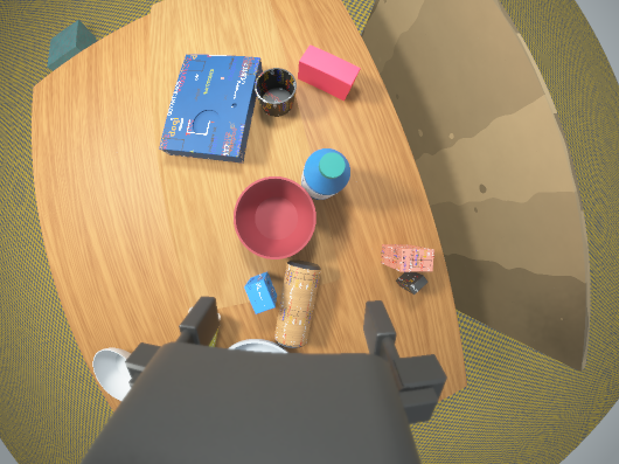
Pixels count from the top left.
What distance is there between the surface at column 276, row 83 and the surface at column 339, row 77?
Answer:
Around 11.0 centimeters
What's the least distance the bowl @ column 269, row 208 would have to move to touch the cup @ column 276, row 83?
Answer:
Around 11.0 centimeters
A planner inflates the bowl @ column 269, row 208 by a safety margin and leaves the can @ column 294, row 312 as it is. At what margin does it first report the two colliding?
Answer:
Around 1.4 centimeters
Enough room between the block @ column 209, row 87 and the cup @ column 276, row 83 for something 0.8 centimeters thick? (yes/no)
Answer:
No
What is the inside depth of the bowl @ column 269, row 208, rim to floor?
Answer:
Around 5.8 centimeters
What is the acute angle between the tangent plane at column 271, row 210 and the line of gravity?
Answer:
Around 90°
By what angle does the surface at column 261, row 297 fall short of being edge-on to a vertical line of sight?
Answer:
Around 90°
